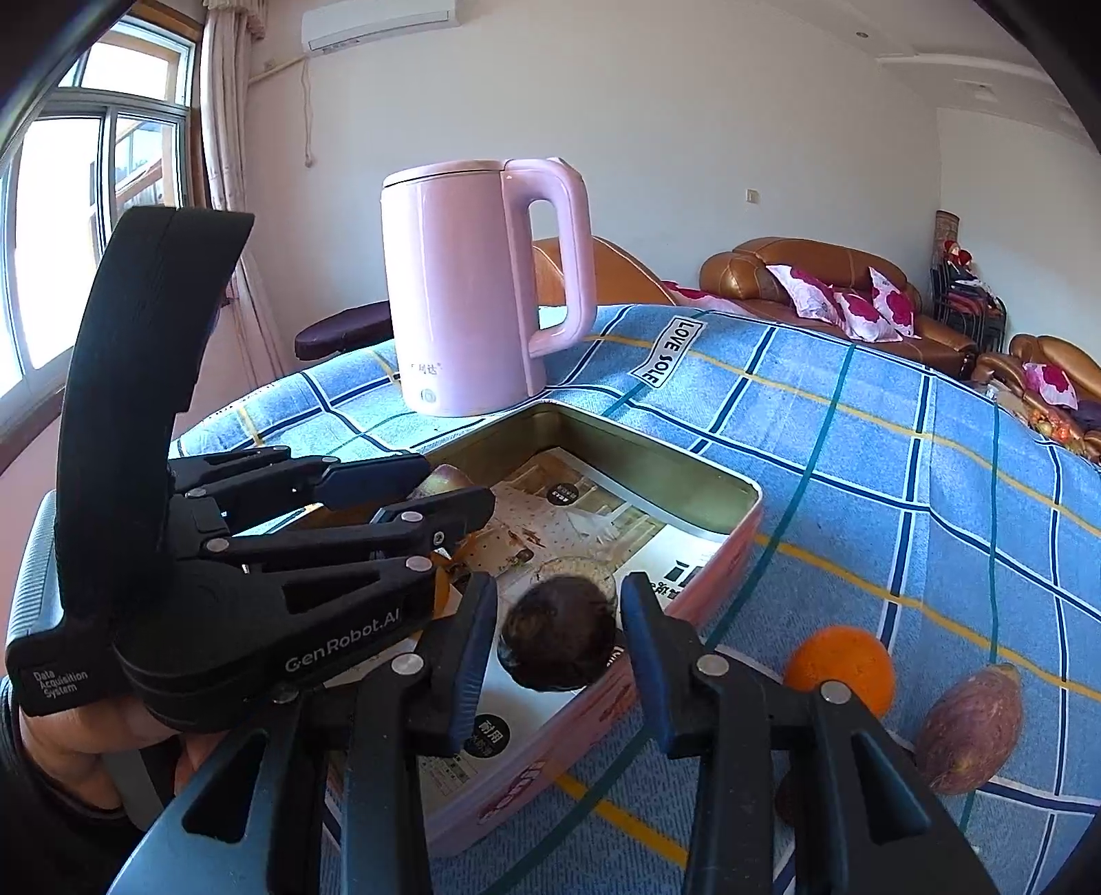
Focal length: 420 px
How far is the dark brown round fruit from me, looking through this camera? In centimetres, please. About 9.6 centimeters.
What width must the gripper clear to close on the dark brown round fruit? In centimetres, please. About 2.9 centimeters.
